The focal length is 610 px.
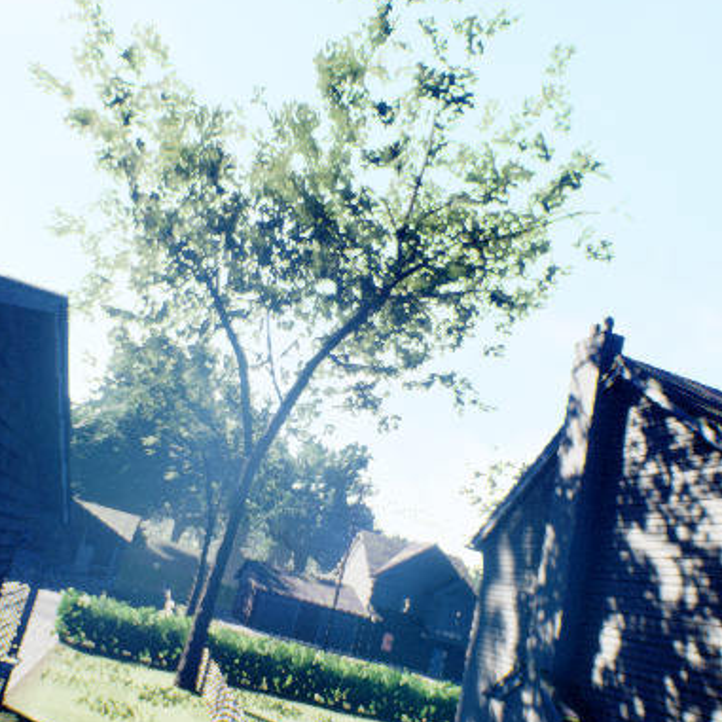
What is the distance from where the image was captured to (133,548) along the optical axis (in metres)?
69.4

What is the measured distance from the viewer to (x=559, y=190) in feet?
66.5

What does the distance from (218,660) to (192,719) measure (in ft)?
23.8

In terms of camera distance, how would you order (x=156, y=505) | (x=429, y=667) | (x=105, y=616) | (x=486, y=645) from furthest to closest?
(x=156, y=505), (x=429, y=667), (x=105, y=616), (x=486, y=645)

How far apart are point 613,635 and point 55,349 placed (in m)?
12.0

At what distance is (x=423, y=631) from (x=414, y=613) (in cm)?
192

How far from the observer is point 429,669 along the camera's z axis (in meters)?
51.9

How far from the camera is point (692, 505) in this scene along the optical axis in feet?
40.2

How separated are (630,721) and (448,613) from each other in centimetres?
5055

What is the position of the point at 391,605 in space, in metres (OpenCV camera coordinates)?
(2.61, 21.98, 52.48)

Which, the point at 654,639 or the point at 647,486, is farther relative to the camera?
the point at 647,486

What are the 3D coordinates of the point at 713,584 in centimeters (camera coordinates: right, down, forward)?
(613, 402, 1113)

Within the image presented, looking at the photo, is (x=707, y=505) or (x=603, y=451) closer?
(x=707, y=505)

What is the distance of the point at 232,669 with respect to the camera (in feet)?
74.2

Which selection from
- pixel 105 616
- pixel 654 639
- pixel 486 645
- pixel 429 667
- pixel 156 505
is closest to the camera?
pixel 654 639

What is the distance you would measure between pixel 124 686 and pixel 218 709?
3743 millimetres

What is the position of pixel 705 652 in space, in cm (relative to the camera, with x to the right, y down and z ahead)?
(588, 509, 1071)

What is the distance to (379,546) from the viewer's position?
5721 cm

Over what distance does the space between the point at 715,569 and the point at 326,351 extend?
1448 cm

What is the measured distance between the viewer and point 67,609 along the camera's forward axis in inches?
848

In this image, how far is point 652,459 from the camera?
13.6m

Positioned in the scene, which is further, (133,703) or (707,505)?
(133,703)

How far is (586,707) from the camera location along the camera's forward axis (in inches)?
488
